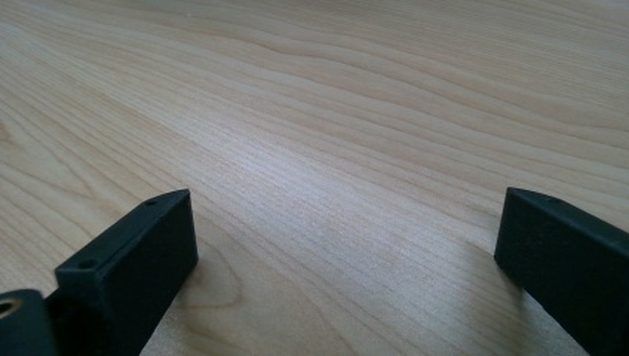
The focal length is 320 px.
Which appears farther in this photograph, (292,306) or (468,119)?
(468,119)

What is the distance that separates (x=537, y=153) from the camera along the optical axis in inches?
5.78

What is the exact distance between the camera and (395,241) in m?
0.12

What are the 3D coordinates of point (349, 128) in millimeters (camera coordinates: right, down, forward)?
(17, -24, 156)

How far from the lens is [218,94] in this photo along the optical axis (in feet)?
0.56

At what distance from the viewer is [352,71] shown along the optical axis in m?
0.18

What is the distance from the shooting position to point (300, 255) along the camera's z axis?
12.0cm

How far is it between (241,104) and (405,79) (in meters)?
0.09

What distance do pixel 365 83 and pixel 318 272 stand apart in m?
0.11

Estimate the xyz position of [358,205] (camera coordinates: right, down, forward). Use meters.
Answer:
(0.018, 0.011, 0.132)

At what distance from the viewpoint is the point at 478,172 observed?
14.1 cm

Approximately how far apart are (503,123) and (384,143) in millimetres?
61

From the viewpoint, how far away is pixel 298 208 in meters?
0.13

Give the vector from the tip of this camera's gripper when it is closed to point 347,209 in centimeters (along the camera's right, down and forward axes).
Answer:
(0.5, 0.6, 1.9)

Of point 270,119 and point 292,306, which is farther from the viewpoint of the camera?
point 270,119

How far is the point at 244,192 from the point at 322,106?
0.06m

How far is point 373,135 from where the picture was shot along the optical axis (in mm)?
153

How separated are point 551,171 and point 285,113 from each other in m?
0.12

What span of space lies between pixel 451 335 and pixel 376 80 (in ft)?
0.41

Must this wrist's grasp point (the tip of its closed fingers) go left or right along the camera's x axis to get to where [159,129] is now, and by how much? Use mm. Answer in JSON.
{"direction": "left", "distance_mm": 84}

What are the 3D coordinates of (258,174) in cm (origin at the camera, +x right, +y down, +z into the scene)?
(-2.4, -0.1, 14.1)

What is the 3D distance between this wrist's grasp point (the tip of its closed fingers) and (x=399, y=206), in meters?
0.03

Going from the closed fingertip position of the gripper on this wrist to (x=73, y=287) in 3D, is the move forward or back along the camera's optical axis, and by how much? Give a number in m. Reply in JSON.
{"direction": "back", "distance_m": 0.058}

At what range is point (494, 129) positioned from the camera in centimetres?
15.5
